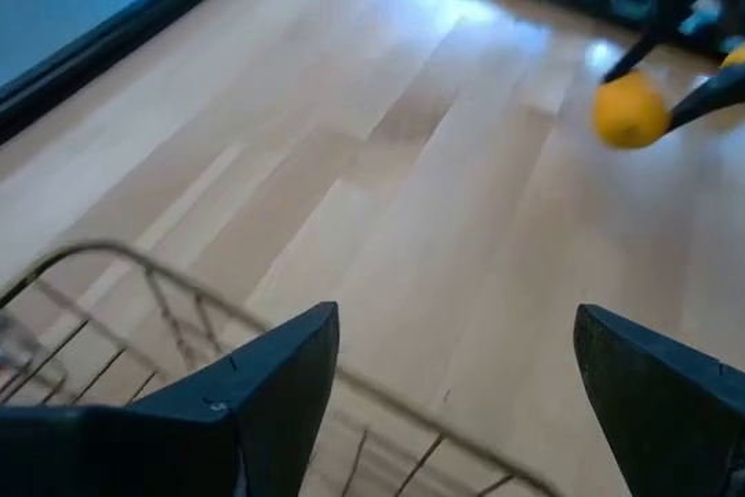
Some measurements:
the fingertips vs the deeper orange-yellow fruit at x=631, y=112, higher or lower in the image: Lower.
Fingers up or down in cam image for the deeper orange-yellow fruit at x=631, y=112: Up.
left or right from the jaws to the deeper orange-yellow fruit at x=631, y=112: Right.
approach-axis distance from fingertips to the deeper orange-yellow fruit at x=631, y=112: 24.2 centimeters.
